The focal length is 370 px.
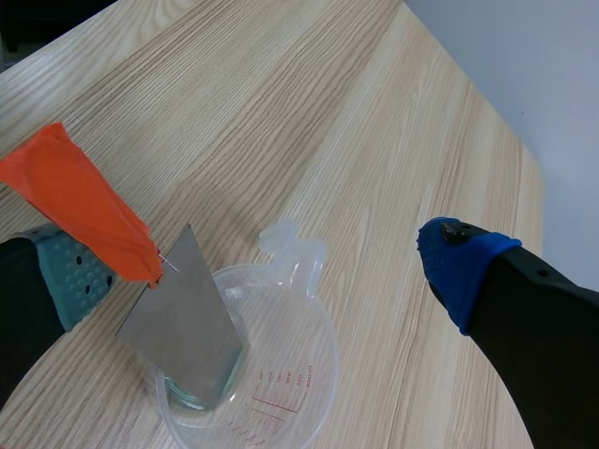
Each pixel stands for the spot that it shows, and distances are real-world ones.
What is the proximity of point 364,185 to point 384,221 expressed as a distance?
0.139 ft

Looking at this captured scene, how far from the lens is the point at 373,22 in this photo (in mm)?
489

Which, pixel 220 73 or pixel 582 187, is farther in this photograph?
pixel 582 187

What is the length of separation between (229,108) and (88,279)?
249 mm

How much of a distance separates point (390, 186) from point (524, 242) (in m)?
0.28

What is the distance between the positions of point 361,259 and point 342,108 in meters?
0.17

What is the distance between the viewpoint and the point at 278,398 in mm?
214

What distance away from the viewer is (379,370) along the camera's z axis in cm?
32.1

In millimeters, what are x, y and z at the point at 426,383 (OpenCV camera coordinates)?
(116, 155, 348)

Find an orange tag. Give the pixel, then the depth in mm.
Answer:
[85, 200], 82 mm

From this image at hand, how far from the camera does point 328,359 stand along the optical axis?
0.20m

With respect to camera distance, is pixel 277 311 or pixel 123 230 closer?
pixel 123 230

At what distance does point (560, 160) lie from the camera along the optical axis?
0.64m

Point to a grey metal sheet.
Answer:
(182, 323)

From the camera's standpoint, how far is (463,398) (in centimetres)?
37.2

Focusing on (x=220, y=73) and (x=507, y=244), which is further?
(x=220, y=73)

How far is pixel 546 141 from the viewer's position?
2.120 ft

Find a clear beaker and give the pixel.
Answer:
(254, 375)

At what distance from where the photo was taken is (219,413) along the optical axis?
238 mm

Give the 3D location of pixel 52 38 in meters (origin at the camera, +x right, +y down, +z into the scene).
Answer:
(-0.192, -0.140, 0.276)
